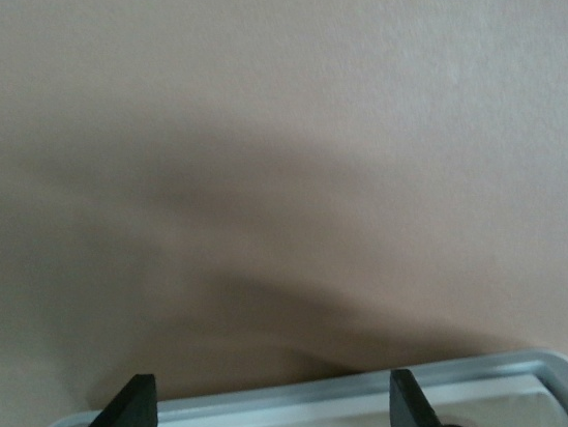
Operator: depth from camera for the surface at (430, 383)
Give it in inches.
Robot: around 7.4in
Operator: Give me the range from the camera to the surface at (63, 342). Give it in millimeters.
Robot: around 227mm
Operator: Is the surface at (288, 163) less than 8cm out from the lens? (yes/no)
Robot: no
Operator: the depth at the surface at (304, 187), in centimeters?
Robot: around 18.7cm
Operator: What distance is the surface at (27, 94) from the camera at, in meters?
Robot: around 0.192m
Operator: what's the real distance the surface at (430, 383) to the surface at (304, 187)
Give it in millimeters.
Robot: around 113mm
